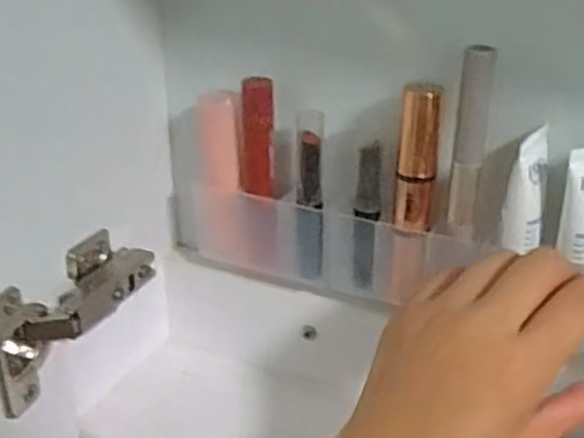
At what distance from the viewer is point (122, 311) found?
16.35 inches

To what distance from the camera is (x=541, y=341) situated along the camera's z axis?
0.885 feet

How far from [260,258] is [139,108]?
0.100 meters

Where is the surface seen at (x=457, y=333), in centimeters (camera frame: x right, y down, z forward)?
(6.4, 4.4, 28.0)

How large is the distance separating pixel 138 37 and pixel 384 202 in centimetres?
15.0

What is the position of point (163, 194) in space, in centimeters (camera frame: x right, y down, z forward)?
(-7.2, -1.3, 42.7)

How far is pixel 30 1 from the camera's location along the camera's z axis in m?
0.323

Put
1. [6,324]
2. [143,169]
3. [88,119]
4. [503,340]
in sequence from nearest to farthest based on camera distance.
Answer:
[503,340], [6,324], [88,119], [143,169]

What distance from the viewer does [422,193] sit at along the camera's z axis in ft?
1.130

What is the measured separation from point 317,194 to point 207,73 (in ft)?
0.352

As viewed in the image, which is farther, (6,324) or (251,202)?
(251,202)

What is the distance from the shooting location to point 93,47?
36.1 centimetres

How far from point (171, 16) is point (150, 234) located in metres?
0.118

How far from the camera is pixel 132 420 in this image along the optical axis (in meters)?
0.391

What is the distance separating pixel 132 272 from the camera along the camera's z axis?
390mm

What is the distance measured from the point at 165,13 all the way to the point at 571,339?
0.260 metres

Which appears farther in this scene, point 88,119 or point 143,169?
point 143,169

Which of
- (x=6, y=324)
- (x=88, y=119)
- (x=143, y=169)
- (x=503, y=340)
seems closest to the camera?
(x=503, y=340)

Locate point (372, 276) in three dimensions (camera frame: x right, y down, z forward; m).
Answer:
(0.041, 0.029, 0.367)

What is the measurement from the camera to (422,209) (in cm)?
34.6

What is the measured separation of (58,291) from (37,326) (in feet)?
0.096

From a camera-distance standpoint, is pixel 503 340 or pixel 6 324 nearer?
pixel 503 340

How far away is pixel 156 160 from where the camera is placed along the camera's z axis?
0.416 metres
